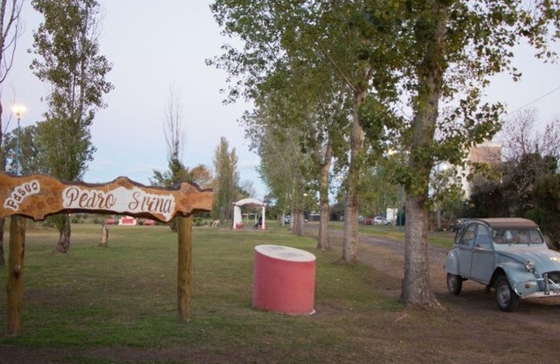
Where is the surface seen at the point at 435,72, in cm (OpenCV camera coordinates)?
(315, -222, 1206)

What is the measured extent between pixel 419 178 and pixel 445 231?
48.3 m

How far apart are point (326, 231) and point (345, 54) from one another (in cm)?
1363

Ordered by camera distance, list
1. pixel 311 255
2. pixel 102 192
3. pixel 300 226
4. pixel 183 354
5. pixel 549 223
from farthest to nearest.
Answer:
pixel 300 226, pixel 549 223, pixel 311 255, pixel 102 192, pixel 183 354

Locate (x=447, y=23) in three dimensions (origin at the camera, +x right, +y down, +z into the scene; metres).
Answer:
(3.44, -3.24, 12.20)

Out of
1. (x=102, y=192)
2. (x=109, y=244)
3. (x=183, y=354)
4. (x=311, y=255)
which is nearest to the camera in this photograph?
(x=183, y=354)

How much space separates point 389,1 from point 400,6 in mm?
477

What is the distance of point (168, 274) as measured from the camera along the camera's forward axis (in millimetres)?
17323

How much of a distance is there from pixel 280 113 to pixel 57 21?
10203 mm

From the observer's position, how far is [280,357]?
7.53 meters

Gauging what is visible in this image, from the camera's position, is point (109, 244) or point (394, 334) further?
point (109, 244)

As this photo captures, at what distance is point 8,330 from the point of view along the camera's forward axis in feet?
26.9

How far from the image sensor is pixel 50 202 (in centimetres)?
848

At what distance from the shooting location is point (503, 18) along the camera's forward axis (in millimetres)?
11743

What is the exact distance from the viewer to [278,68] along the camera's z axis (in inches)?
981

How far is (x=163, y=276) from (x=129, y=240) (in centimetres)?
2143

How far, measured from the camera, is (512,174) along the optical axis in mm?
42442

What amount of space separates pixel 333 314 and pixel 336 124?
16524 mm

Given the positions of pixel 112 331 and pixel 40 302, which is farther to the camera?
pixel 40 302

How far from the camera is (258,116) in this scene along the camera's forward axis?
37597mm

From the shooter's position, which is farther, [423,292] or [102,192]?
[423,292]

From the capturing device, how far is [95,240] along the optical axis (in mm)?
34877

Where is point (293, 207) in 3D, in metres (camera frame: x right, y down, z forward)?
(1.20, 2.22, 51.57)
